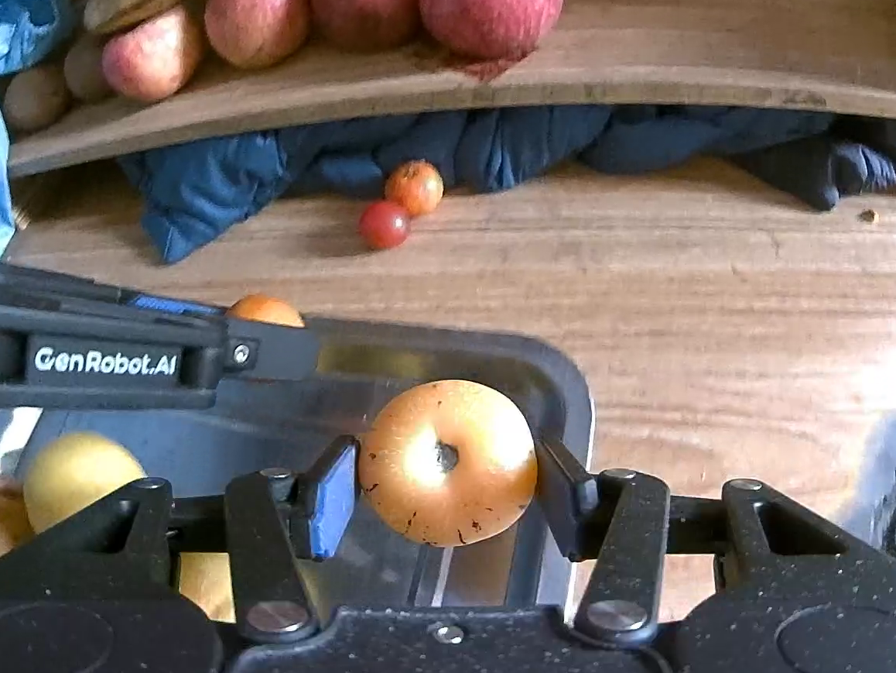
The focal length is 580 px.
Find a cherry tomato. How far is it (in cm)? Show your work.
Position in the image: (383, 225)
Edge pixels: (358, 224), (409, 224)
Size in the image = 409 - 358 = 51 px
Real size ≈ 2.5 cm
Distance = focal length · real size / size in the image = 580 · 2.5 / 51 = 28.4 cm
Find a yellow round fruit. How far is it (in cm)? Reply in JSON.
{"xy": [77, 470], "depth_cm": 18.0}
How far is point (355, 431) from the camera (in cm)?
22.9
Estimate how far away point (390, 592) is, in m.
0.186
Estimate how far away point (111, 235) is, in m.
0.350
